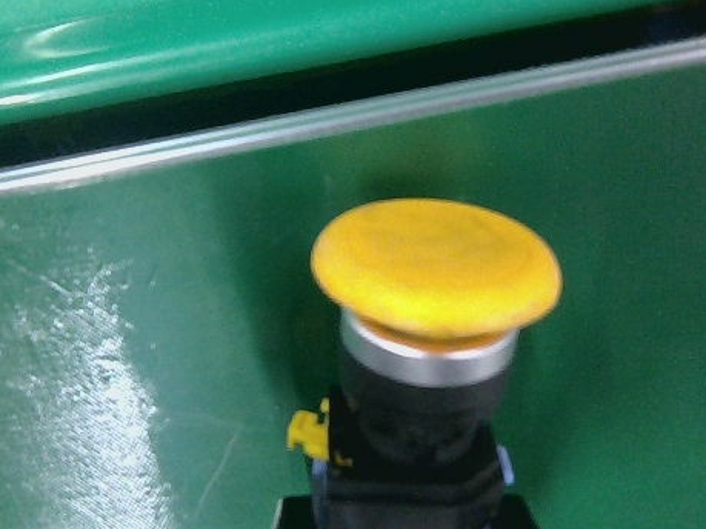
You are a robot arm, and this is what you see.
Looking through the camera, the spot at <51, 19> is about seven inches away.
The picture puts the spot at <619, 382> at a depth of six inches.
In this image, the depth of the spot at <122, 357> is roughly six inches.
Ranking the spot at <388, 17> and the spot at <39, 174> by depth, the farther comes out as the spot at <388, 17>.
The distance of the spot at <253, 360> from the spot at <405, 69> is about four inches.
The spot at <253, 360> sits six inches from the camera.
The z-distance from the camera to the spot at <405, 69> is seven inches.
